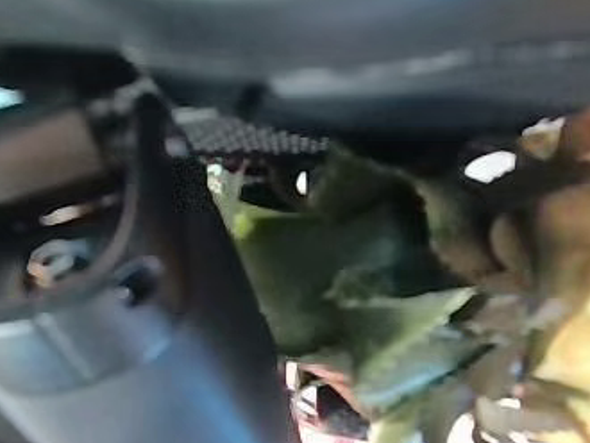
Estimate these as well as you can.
**Along the camera's optical axis, how much farther is the point at <574, 224> than the point at <163, 440>?
A) 13 mm
B) 7 mm
C) 43 mm
D) 24 mm**
D

**Can you tell if the point at <510, 292> is more than 200 mm away from the camera?
A) Yes
B) No**
B

**distance camera the point at <503, 311>
A) 145 mm
B) 55 mm
C) 90 mm**
C

**Let me know the depth of the point at <279, 108>.
A) 64 mm
B) 16 mm
C) 41 mm
D) 26 mm**
A

**Where along the depth axis is the point at <431, 143>, counting from the camera?
A) 43 mm
B) 25 mm
C) 129 mm
D) 74 mm**
D

**Distance of the point at <134, 351> from the lens?
A) 55 mm
B) 522 mm
C) 246 mm
D) 116 mm**
A

